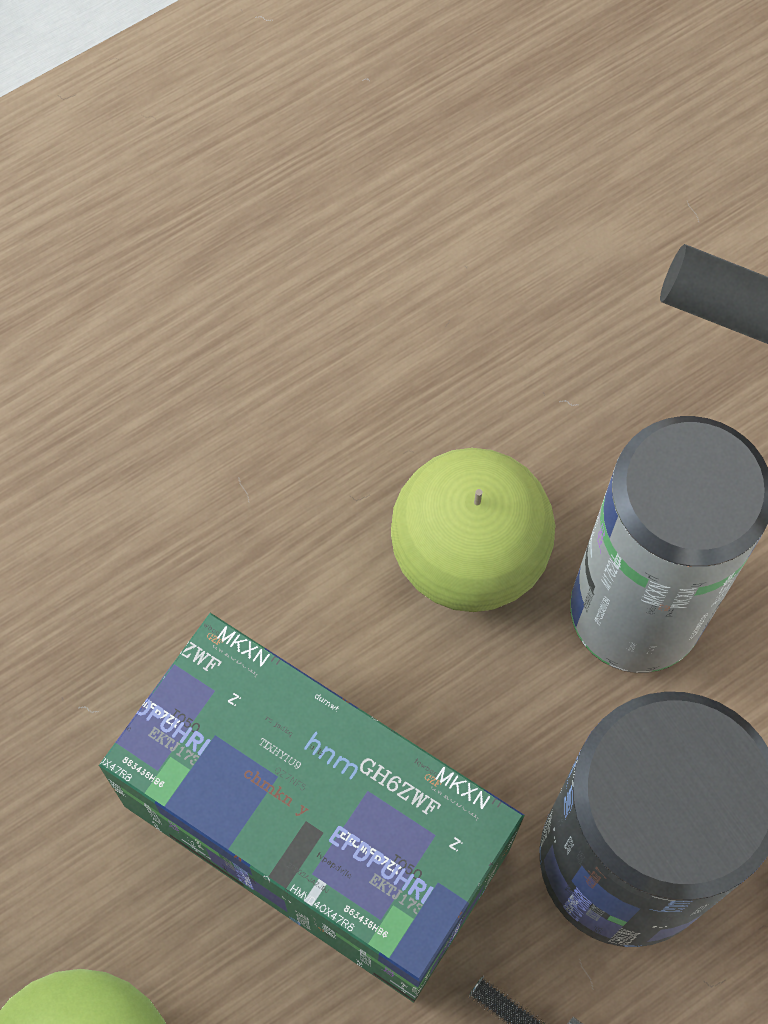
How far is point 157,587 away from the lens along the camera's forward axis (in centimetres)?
69.5

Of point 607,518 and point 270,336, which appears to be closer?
point 607,518

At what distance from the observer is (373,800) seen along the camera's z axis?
1.945 feet

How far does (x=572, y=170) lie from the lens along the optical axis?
76.7cm

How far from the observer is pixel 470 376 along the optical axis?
2.395 feet

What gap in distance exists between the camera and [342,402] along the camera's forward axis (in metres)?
0.725

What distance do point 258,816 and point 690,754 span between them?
14.7 centimetres

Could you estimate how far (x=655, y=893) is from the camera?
536 mm

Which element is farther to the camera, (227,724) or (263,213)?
(263,213)

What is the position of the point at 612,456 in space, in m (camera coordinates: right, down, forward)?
(0.094, -0.023, 0.717)

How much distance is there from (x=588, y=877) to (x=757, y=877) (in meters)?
0.115

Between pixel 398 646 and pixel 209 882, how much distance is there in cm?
11.6

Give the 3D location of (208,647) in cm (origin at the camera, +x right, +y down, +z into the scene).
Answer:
(-6.2, 4.7, 61.2)

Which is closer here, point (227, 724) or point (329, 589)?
point (227, 724)

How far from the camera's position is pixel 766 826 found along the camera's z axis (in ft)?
1.773

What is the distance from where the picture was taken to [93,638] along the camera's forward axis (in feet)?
2.254

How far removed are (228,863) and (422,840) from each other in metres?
0.073
